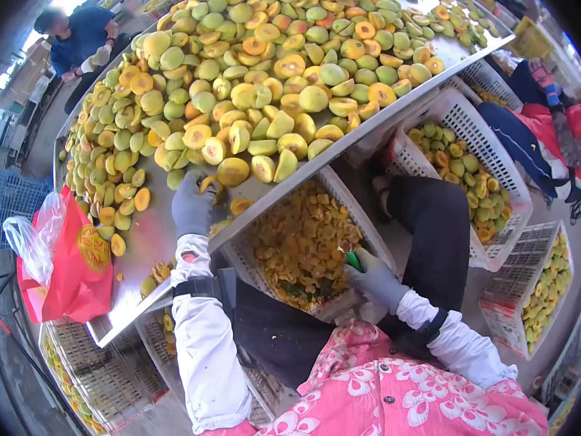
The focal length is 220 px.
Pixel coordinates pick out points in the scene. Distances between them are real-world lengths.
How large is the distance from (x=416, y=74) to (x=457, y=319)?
1.731 ft

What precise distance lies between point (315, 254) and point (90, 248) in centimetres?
60.8

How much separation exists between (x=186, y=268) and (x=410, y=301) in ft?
1.179

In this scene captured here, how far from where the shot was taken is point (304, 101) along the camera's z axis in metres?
0.409

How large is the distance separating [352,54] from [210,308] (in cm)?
62.0

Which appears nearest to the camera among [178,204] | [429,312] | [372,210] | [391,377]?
[391,377]

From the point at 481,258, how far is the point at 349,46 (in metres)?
0.688

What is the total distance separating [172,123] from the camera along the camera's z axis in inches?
18.66

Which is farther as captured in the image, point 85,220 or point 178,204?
point 85,220

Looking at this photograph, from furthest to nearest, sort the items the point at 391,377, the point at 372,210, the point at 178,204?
the point at 372,210
the point at 178,204
the point at 391,377

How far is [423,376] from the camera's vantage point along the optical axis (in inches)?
8.70

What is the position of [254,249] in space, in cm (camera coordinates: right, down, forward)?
(-12.3, 10.6, 74.4)

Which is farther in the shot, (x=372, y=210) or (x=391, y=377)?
(x=372, y=210)

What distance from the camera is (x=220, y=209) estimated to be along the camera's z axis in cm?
45.6

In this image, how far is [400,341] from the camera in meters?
0.340

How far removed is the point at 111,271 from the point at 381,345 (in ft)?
2.320

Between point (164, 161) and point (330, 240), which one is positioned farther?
point (330, 240)

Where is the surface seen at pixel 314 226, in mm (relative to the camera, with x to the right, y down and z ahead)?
(68, 25, 643)

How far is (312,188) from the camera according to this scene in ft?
2.403

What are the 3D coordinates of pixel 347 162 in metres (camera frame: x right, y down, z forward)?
(0.204, -0.199, 0.774)

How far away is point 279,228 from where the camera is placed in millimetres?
716

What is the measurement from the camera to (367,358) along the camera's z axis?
13.47 inches

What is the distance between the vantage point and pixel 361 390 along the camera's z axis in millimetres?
238
